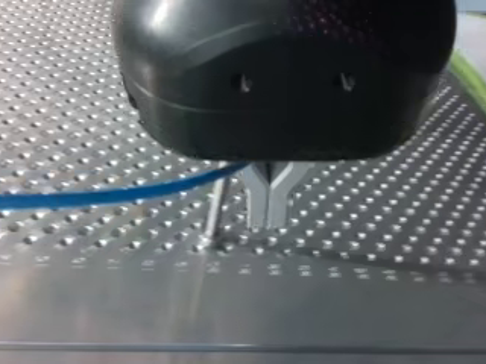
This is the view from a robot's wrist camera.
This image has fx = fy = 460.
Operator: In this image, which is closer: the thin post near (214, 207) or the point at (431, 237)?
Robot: thin post near (214, 207)
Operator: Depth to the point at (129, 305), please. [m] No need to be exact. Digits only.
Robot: 0.25
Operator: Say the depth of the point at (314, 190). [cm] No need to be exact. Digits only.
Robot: 37
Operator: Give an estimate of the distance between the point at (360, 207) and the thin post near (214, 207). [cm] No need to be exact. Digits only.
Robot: 14
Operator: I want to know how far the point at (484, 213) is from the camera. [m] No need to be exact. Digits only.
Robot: 0.39
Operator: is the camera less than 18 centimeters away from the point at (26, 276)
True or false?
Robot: false
